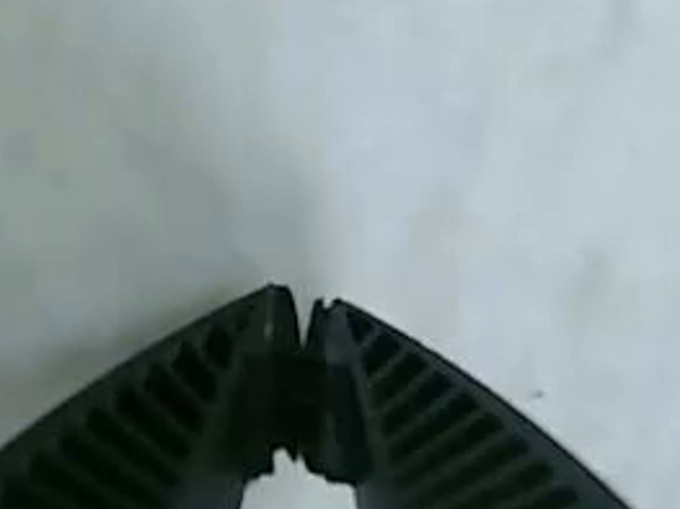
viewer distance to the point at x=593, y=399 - 14.3 cm
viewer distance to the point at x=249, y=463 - 11.7 cm
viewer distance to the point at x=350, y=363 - 11.2 cm
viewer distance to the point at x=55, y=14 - 12.2 cm
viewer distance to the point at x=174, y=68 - 12.5 cm
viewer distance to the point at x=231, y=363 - 11.4 cm
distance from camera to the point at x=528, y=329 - 13.9 cm
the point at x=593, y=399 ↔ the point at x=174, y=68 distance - 6.4 cm
